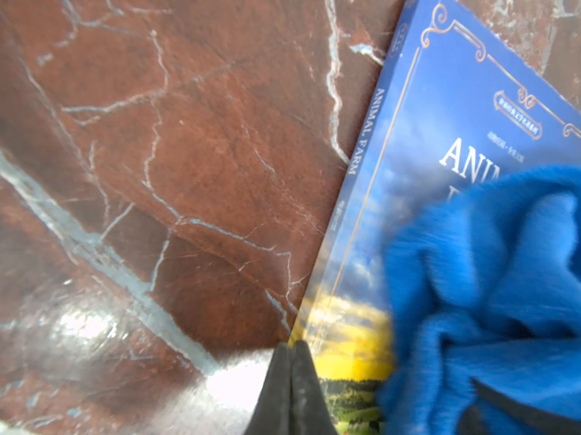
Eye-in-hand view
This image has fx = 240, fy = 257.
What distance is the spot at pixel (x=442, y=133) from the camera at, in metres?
~0.108 m.
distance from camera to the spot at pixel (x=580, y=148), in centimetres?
~14.0 cm.
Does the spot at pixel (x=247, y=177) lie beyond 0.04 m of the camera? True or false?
True.
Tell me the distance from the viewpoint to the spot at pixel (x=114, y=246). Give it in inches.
~3.1 in.
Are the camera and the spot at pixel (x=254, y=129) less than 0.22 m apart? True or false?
True.
